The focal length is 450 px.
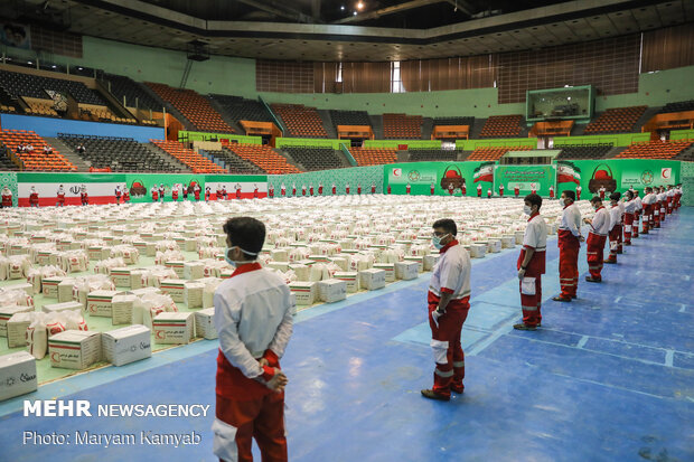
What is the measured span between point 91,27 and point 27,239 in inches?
1156

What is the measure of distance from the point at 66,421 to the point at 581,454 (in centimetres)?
349

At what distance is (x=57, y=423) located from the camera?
3146mm

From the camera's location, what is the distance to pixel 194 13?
3494cm

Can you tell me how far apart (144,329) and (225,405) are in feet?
8.52

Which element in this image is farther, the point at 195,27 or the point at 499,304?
the point at 195,27

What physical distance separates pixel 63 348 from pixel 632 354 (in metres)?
5.47

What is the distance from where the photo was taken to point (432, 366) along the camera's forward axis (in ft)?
13.7

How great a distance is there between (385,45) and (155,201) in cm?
2359

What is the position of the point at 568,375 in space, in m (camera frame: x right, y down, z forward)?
(1.98, 1.29, 4.02)

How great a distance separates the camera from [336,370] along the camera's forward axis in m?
4.04

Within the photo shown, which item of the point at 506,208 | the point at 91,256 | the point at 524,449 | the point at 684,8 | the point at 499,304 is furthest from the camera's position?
the point at 684,8

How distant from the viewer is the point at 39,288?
6.53m

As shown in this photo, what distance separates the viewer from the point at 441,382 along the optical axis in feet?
11.6

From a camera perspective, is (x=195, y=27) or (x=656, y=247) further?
(x=195, y=27)

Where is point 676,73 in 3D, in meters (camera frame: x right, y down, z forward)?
(24.57, -11.76, 33.47)

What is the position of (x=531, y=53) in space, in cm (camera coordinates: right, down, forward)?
(1629, -1574, 3972)

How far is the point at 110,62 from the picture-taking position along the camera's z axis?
3562cm

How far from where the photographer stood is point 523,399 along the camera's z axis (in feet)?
11.7

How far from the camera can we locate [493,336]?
5.03m

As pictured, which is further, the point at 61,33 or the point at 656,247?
the point at 61,33

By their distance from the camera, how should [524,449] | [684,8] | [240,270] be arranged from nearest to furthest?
[240,270] → [524,449] → [684,8]

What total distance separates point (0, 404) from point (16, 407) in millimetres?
160
